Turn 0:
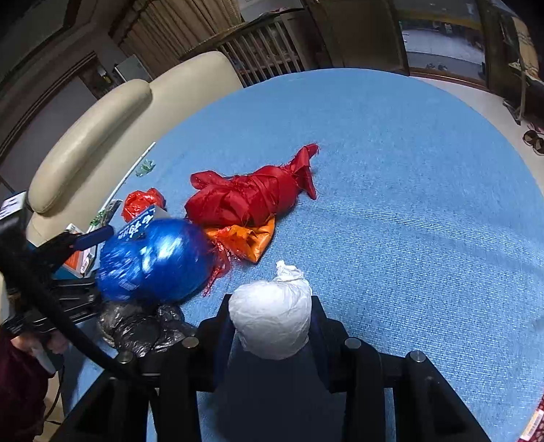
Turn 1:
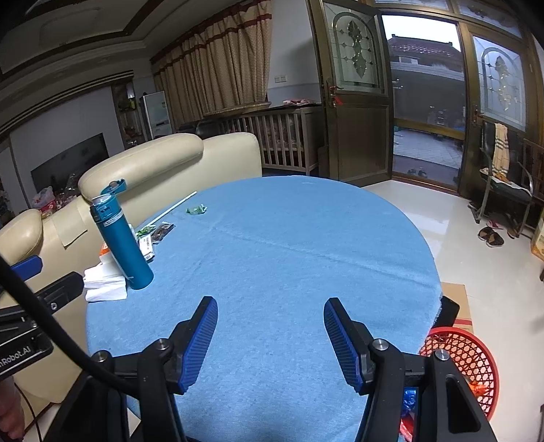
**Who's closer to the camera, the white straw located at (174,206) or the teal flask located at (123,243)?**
teal flask

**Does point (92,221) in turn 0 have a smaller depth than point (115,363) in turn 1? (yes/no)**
no

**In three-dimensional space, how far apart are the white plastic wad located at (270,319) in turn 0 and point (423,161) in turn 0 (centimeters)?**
19.4

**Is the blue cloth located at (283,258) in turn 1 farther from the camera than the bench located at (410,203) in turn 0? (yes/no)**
yes

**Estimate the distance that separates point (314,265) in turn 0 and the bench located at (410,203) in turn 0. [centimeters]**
9.2

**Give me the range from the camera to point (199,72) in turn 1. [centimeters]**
298.0

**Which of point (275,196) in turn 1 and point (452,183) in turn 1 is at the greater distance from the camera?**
point (452,183) in turn 1

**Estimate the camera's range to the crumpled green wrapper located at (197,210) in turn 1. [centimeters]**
70.1

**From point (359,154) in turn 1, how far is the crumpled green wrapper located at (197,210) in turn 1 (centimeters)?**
185.4

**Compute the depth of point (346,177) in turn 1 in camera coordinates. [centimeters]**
210.0

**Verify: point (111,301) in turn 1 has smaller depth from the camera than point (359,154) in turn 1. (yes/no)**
yes

